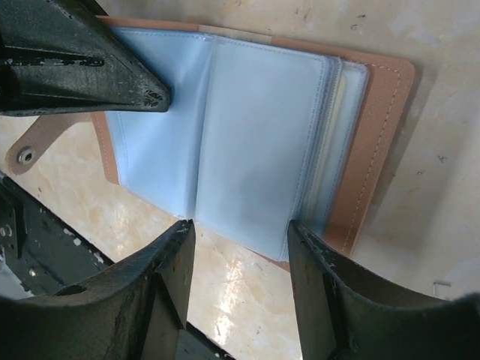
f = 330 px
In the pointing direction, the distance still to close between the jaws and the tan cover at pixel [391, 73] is 25 millimeters.
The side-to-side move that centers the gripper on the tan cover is 56 millimeters right.
